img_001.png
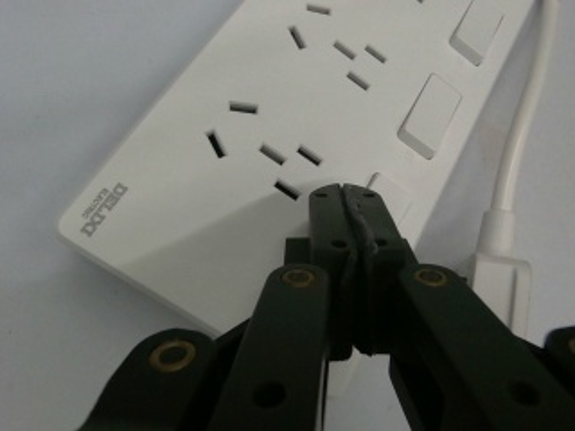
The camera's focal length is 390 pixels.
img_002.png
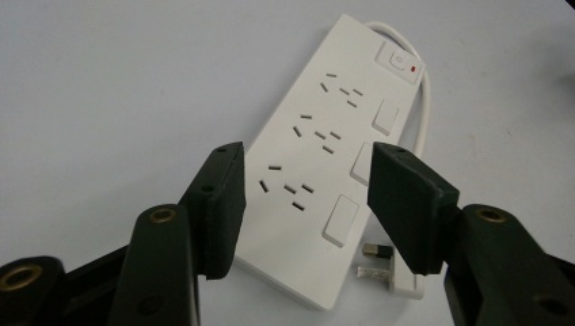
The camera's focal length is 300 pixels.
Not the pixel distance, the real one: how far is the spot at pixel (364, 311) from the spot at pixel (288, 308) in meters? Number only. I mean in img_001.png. 0.020
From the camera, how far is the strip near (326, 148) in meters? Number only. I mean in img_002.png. 0.193
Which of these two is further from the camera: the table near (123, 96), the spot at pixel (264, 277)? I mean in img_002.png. table near (123, 96)
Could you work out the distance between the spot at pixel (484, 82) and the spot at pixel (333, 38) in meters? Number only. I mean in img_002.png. 0.179
